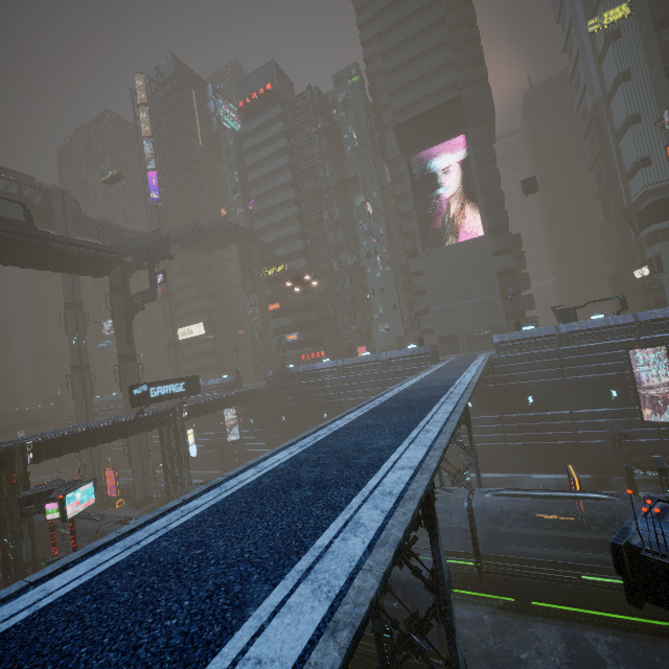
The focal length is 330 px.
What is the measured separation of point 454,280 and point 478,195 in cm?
1158

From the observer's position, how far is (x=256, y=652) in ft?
9.49

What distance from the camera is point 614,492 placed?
27.2 m

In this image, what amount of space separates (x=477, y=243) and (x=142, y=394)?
143ft

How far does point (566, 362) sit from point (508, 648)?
941 inches

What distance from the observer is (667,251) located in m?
42.9

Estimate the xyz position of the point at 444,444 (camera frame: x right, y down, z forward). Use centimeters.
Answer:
(253, 253, 768)

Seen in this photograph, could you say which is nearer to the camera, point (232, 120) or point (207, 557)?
point (207, 557)

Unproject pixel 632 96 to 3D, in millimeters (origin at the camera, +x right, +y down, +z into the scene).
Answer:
(39535, -31503, 44312)

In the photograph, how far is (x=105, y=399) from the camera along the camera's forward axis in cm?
6588

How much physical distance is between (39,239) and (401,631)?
4100cm

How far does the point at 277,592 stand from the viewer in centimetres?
363

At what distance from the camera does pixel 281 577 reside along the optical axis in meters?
3.87

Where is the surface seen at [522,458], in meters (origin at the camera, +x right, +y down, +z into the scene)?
(18.81, 12.42, 33.53)

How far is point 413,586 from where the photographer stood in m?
15.8

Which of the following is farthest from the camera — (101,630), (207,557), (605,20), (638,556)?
(605,20)

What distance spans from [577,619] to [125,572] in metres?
23.5

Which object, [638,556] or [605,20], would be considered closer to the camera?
[638,556]

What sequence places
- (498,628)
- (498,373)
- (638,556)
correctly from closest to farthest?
(638,556)
(498,628)
(498,373)

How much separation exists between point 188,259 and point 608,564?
246ft

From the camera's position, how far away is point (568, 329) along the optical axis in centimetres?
3203

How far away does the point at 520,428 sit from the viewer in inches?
1315

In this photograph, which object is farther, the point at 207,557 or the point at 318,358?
the point at 318,358
